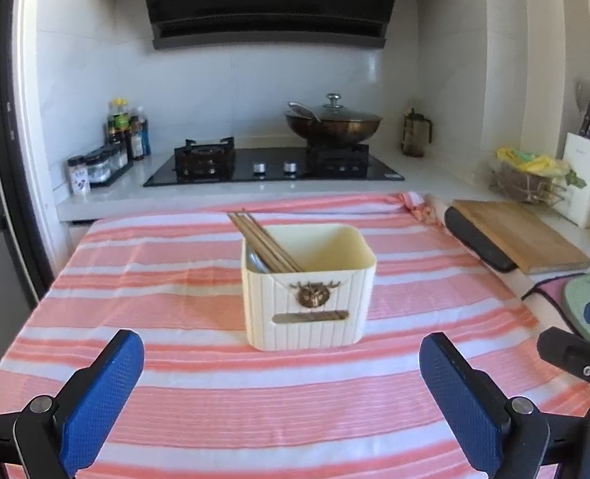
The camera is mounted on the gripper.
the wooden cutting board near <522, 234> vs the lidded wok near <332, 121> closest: the wooden cutting board
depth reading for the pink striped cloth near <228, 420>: 32cm
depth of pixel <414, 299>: 51cm
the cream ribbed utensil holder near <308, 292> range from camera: 37cm
